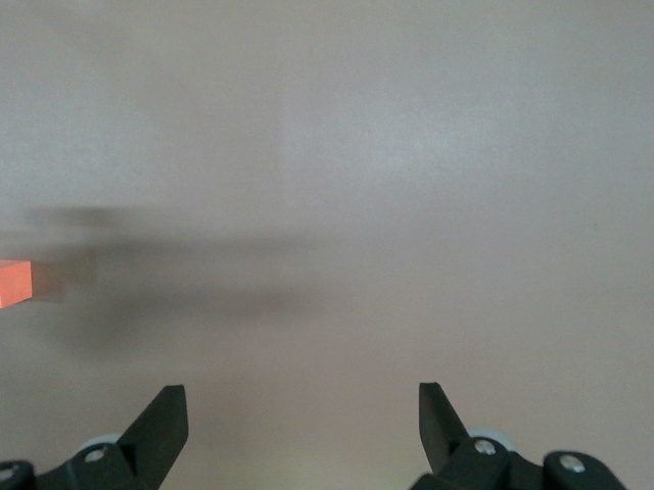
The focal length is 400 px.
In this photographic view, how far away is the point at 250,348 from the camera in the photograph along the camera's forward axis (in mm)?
647

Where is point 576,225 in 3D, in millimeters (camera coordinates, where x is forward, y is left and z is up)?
(596, -376, 33)

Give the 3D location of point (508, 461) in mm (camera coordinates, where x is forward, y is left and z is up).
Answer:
(100, -46, -55)

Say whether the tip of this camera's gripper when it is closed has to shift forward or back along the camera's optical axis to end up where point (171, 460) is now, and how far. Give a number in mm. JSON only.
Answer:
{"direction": "back", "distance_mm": 29}

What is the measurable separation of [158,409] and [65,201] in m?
0.602

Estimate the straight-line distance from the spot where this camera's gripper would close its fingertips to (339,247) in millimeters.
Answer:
454

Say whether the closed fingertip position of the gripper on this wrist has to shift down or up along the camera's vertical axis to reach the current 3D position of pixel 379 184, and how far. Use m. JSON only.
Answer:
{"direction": "up", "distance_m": 0.153}

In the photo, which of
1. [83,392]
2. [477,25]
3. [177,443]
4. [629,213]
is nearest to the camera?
[177,443]

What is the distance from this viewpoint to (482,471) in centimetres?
9.5

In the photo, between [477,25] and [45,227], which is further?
[45,227]

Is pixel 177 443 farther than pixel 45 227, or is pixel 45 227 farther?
pixel 45 227

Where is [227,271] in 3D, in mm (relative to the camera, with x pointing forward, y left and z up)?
(625, 162, -39)

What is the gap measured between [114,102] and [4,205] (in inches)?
9.70

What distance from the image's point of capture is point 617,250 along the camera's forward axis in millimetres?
601

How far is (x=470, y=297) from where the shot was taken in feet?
2.037

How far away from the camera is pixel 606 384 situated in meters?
0.639

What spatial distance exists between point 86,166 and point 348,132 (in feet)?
1.332

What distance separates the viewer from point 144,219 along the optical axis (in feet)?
2.019

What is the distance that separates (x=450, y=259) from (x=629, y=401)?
387 millimetres

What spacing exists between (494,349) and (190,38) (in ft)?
2.177

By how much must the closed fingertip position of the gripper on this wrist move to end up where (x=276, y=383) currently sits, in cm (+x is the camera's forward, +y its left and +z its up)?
(49.2, 7.8, -16.8)

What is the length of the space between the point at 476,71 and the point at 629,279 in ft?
1.304

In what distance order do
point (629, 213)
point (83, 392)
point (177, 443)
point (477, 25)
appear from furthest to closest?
point (83, 392)
point (629, 213)
point (477, 25)
point (177, 443)

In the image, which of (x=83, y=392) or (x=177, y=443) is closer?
(x=177, y=443)

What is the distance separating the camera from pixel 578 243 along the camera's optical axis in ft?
1.971

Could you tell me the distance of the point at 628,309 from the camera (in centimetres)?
61.6

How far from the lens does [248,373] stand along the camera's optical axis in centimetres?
65.4
